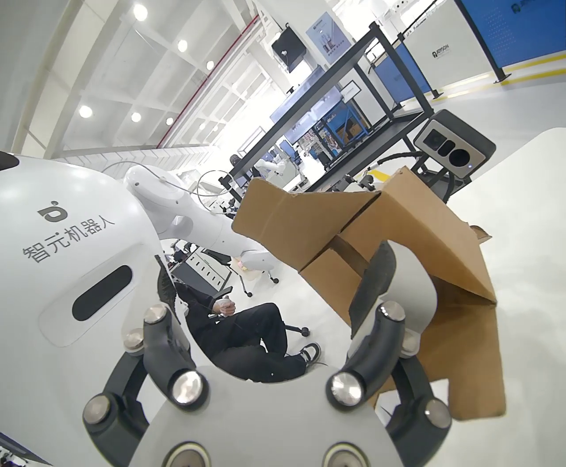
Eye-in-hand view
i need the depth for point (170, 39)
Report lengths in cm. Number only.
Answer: 350.6
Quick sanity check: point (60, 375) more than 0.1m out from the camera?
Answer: yes
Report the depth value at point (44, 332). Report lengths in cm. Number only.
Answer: 14.9
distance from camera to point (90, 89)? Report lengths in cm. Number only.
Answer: 322.5
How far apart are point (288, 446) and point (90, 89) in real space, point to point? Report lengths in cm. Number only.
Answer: 498.8
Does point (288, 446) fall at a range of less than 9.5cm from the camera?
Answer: yes
